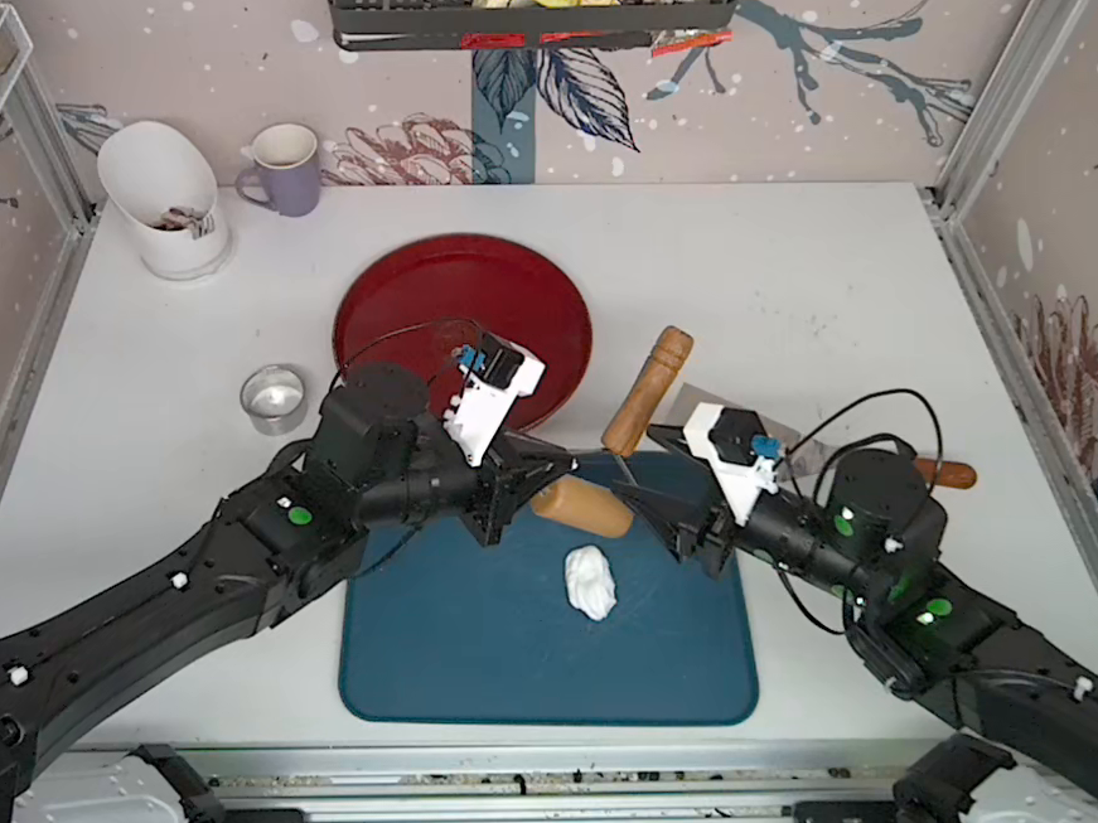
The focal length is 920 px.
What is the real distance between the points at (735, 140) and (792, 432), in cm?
41.9
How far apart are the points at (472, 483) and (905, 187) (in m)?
0.862
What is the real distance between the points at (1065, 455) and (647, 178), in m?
0.594
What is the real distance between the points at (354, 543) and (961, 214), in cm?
104.4
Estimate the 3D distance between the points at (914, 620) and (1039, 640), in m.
0.071
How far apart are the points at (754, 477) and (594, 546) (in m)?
0.282
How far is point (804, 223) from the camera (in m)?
1.212
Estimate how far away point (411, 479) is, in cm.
66.1
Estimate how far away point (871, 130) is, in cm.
122.7
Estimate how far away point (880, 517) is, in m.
0.591
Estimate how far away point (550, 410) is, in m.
0.992
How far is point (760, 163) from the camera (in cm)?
125.0
